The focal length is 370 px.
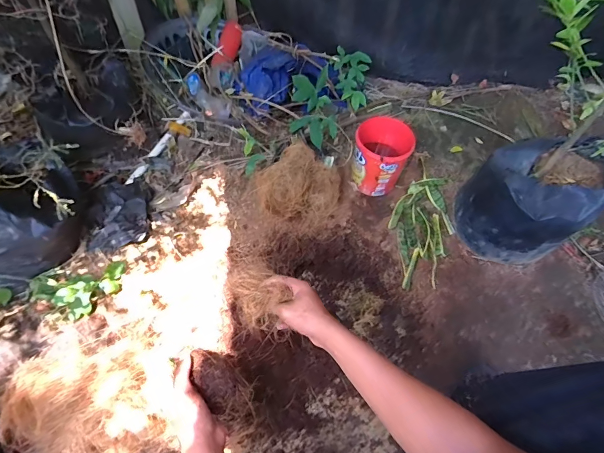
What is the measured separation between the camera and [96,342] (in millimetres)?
753

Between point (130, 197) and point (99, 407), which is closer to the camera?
point (99, 407)

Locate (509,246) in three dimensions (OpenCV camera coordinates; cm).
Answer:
(46.3, 4.5, 83.2)

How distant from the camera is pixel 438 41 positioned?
122.3 cm

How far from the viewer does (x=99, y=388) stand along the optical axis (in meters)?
0.68

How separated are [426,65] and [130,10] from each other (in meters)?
0.94

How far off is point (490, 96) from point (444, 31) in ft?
0.86

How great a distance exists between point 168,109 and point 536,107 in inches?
49.14

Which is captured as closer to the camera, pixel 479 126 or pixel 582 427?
pixel 582 427

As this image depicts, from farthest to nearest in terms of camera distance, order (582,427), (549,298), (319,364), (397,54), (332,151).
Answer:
(397,54) > (332,151) > (549,298) > (319,364) > (582,427)

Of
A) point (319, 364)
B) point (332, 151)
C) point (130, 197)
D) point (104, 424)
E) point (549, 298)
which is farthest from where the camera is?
point (332, 151)

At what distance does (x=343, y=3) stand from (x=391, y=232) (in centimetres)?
72.8

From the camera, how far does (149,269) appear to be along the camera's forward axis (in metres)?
0.85

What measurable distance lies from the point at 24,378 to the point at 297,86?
826mm

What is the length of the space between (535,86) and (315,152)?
0.92 m

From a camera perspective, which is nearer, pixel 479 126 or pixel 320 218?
pixel 320 218

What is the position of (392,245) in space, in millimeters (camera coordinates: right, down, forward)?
(223, 47, 917)

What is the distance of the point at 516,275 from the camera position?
0.87 meters

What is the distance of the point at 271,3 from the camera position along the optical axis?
43.71 inches

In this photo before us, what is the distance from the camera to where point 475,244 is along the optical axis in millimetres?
878

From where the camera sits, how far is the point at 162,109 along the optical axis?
112.3 cm

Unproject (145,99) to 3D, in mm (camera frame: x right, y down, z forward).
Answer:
(-482, -391, 1127)

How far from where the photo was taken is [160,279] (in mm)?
840
